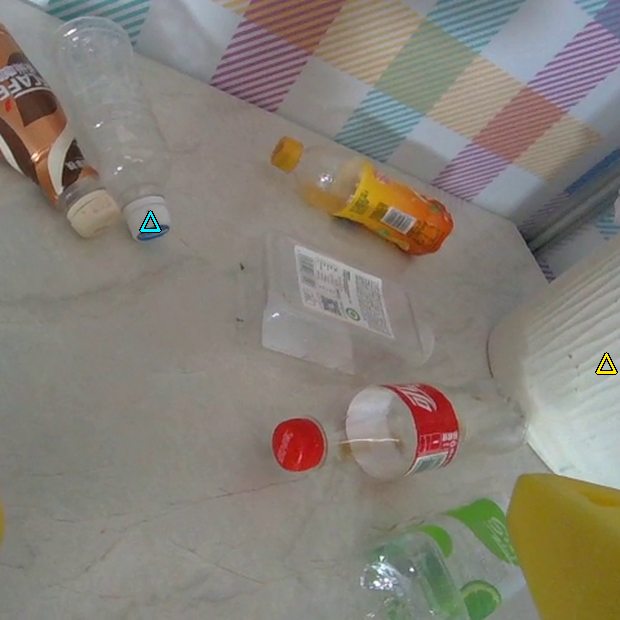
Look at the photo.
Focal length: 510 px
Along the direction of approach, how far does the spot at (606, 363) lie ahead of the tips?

About 287 mm.

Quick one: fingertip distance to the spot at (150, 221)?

About 288 mm straight-line.

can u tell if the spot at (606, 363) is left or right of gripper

Should be right.

